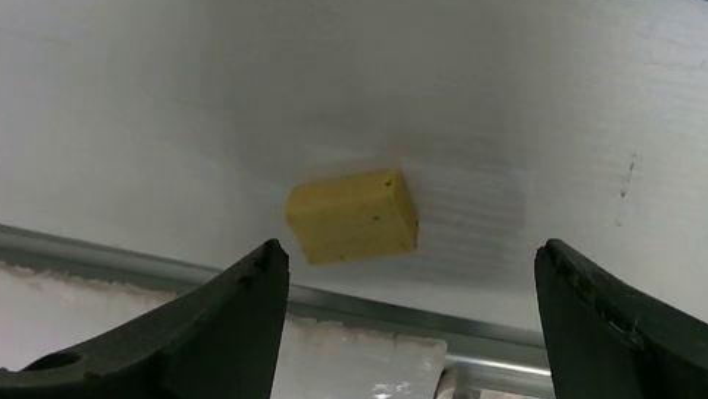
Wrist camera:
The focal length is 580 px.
how far is the hand from the point at column 380, row 310 at the finger tips
Tell me briefly.

Around 5.6 centimetres, I'd say.

Determine if the end effector, advanced 2.6 centimetres along its pointing direction, would still be short of the small yellow eraser at column 352, row 215. (Y/N)

N

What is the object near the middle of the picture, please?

A small yellow block

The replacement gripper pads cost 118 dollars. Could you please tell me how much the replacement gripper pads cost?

118 dollars

Exercise: find the lateral displacement from the fingertips to the small yellow eraser at column 352, row 215. Answer in a sentence.

It's 1.6 centimetres left.

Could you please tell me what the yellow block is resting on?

A pale, smooth surface

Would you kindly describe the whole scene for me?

A small yellow block with a few dark specks sits on a pale, smooth surface. Two dark gripper fingers reach in from the lower left and lower right. A metallic strip runs along the edge of the surface, with a whitish, rough-edged area below it.

